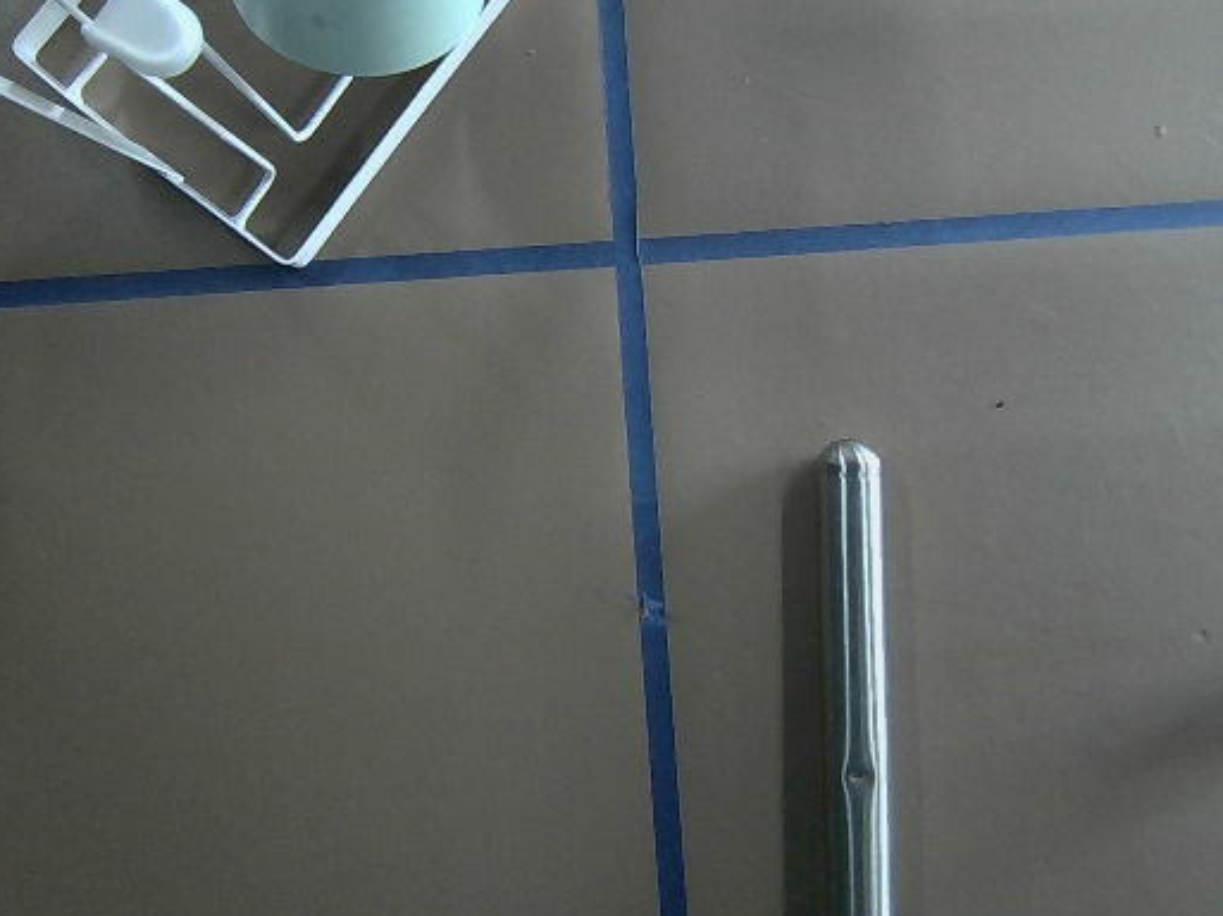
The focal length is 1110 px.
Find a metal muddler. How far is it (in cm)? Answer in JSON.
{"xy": [861, 893], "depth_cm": 39.0}
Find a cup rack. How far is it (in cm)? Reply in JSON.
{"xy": [268, 141], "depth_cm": 41.3}
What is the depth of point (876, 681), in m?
0.394
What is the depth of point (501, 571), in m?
0.411
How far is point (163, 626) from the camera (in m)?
0.407
